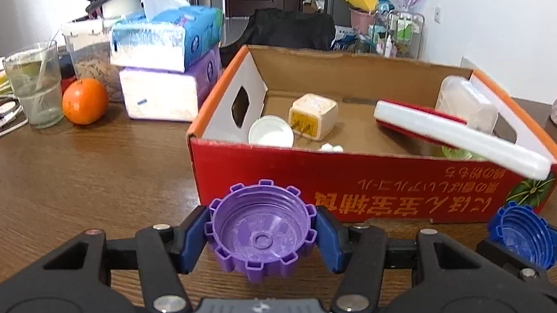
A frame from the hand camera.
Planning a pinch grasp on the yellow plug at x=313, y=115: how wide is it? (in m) 0.053
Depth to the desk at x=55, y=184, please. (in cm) 26.3
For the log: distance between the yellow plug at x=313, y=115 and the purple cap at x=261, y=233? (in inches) 7.4
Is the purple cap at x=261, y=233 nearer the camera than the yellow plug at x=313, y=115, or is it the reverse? purple cap
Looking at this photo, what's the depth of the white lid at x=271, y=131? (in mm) 286
